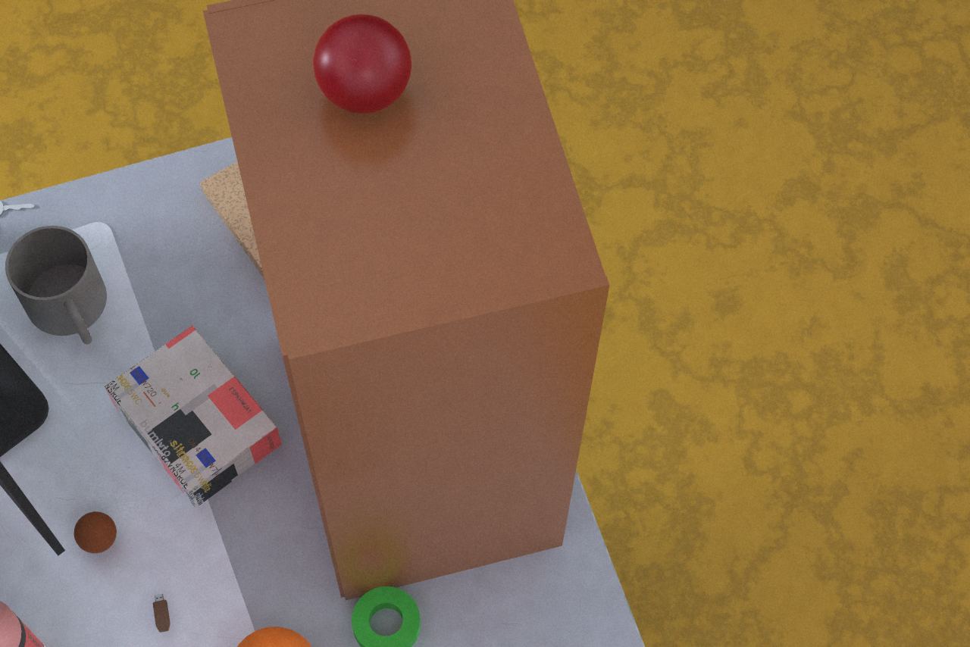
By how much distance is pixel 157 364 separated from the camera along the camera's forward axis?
5.145 ft

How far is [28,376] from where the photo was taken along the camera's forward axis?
1613 mm

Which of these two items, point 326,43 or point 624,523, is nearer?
point 326,43

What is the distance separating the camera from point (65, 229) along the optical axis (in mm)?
1595

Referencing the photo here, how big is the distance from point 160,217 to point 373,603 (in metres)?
0.49

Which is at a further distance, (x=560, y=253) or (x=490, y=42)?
(x=490, y=42)

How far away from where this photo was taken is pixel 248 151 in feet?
3.57

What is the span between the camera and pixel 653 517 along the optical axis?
7.285ft

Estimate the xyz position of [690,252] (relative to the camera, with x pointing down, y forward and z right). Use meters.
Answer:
(-0.107, 2.405, 0.312)

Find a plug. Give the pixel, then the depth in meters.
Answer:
(161, 614), 1.499 meters

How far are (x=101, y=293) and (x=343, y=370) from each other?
65.1 cm

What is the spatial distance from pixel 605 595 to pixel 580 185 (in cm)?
104.6

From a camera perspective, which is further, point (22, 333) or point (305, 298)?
point (22, 333)

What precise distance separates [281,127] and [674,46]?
1.57m

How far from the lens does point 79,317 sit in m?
1.57

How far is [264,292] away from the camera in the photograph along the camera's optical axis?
1.66 meters

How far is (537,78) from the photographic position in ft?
3.67

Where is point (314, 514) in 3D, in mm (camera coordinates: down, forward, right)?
(187, 1554, -167)
